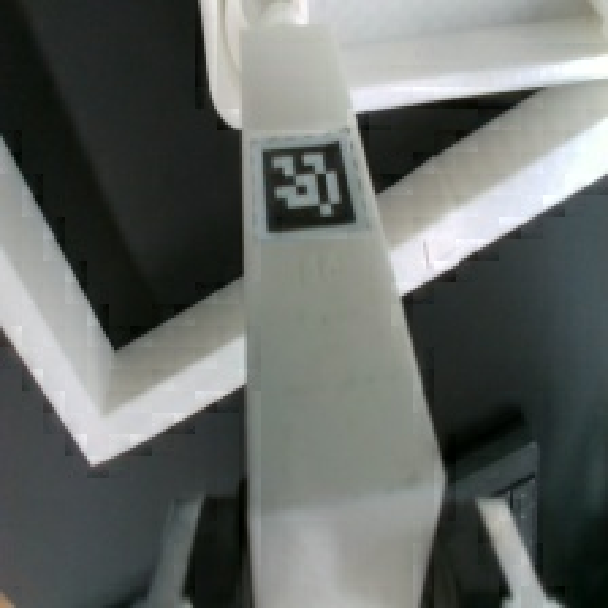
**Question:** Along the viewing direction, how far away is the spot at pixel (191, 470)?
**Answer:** 321 mm.

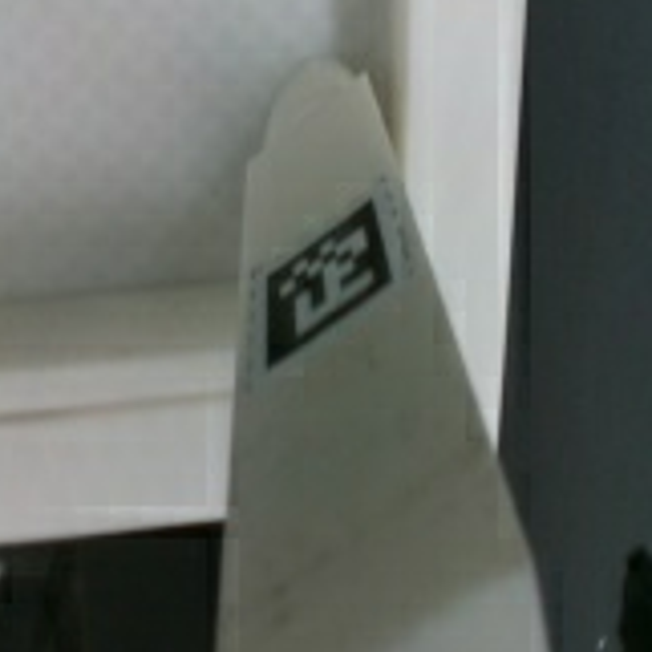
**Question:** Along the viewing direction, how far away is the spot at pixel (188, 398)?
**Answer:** 168 mm.

